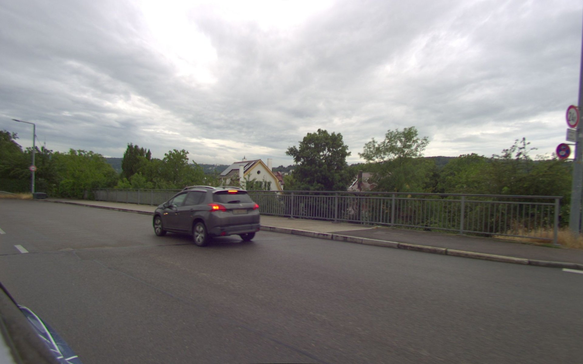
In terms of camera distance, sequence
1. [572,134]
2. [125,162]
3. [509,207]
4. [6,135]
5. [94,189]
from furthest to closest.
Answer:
[6,135]
[125,162]
[94,189]
[509,207]
[572,134]

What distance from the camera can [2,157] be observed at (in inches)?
1670

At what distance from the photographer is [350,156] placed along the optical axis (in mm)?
33720

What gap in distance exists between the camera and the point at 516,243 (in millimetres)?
7637

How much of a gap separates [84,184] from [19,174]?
1171 centimetres

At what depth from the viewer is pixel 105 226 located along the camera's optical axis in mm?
11968

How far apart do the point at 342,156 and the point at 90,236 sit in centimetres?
2705

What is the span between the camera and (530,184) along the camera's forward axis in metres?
9.52

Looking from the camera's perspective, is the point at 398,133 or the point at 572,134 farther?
the point at 398,133

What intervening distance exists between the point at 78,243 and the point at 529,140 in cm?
1394

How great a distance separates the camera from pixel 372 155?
39.3 m

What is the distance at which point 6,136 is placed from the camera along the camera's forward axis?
4293 centimetres

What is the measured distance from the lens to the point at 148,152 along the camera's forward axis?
37994mm

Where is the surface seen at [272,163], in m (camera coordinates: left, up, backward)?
(2.37, 2.78, -49.38)

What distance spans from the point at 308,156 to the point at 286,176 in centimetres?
4132

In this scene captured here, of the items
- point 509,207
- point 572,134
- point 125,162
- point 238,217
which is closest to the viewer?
point 238,217

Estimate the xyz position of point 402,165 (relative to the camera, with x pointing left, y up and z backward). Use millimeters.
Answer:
(-13718, 1773, -36009)

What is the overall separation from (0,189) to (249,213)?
4699cm

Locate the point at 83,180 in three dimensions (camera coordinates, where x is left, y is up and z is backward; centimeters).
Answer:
(2194, 11, -3257)

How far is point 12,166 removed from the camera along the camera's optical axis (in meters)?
38.1

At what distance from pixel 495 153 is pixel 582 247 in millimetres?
4189

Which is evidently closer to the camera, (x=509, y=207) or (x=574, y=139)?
(x=574, y=139)

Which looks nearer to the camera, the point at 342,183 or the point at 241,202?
the point at 241,202
